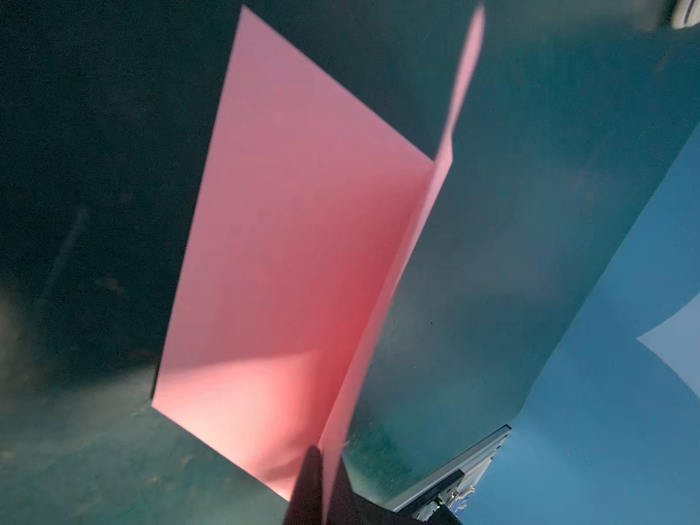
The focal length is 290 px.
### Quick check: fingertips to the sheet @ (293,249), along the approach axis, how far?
1.4 in along the approach axis.

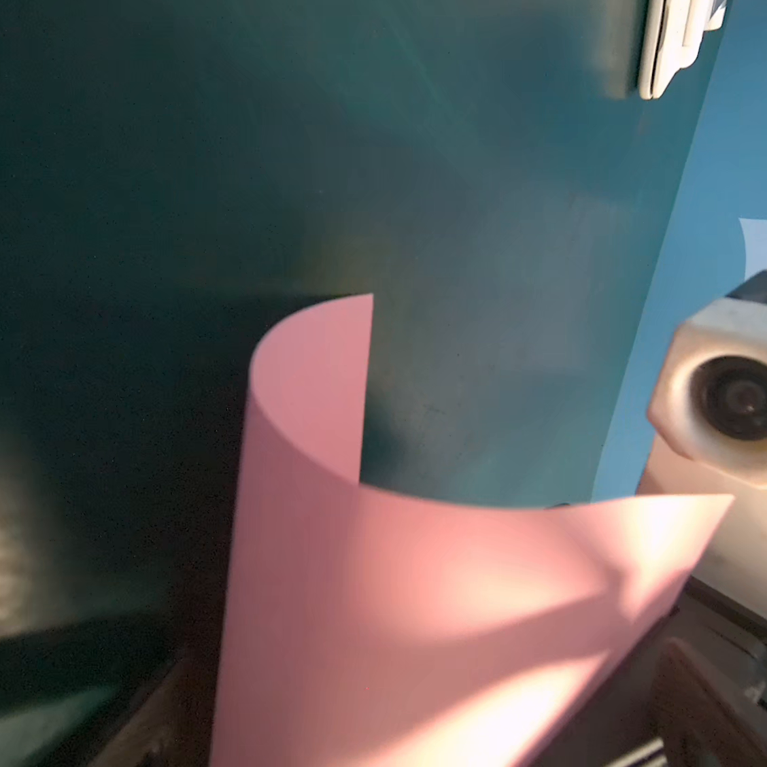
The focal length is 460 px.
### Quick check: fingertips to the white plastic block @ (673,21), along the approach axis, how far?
8.9 in along the approach axis.

